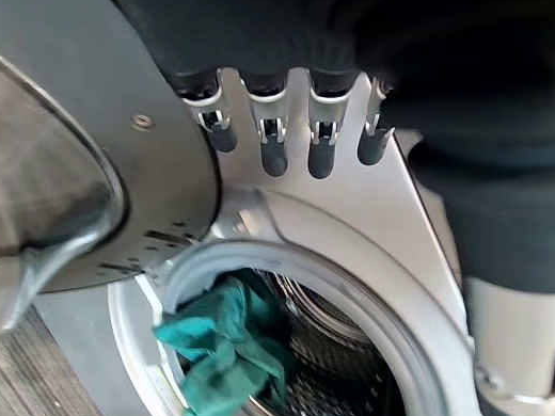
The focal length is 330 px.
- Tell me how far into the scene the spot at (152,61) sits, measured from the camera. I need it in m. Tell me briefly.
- In camera coordinates, the spot at (152,61) has a depth of 0.141 meters.
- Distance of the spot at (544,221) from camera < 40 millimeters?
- no
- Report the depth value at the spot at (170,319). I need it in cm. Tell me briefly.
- The spot at (170,319) sits 39.6 centimeters from the camera.
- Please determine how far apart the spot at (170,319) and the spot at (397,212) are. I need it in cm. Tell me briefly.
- As the crow flies, the spot at (170,319) to the spot at (397,212) is 29.7 centimeters.
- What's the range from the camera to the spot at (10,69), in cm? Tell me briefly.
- Looking through the camera, the spot at (10,69) is about 13.8 centimeters away.
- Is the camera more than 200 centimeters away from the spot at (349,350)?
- no
